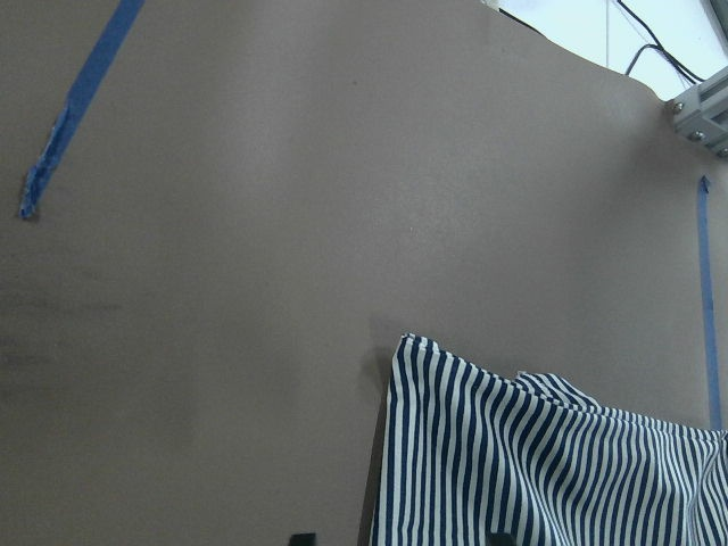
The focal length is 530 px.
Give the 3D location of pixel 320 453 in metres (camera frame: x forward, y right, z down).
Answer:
(0.233, -0.020, 0.078)

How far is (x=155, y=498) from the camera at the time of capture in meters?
0.204

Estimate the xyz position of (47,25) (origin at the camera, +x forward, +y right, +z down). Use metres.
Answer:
(0.245, -0.148, -0.117)

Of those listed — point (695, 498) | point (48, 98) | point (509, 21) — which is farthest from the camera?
point (509, 21)

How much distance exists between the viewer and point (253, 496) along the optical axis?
0.217m

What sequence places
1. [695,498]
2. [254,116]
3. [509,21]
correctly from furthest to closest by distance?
[509,21] → [695,498] → [254,116]

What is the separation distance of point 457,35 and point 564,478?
0.278 m

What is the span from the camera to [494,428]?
268 millimetres

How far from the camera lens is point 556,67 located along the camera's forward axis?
379 millimetres

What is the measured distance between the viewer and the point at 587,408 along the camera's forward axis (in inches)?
11.29

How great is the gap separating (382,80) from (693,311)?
256 millimetres

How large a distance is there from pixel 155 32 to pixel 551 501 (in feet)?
1.021

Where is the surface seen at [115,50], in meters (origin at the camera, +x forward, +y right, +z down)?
(0.254, -0.120, -0.109)

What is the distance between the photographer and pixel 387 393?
25.4 centimetres

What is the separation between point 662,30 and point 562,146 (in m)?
0.445

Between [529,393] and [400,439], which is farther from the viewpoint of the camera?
[529,393]

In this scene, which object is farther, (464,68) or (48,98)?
(464,68)

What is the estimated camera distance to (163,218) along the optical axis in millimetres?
238

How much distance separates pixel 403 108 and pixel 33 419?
0.241 m

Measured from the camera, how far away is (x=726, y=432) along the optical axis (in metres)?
0.332

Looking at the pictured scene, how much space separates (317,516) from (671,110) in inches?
15.26

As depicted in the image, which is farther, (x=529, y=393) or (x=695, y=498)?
(x=695, y=498)

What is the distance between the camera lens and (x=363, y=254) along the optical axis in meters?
0.272
